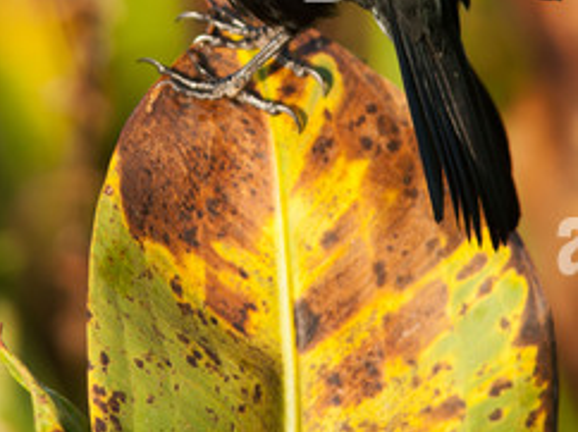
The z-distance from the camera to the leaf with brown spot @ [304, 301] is 55.9 cm.
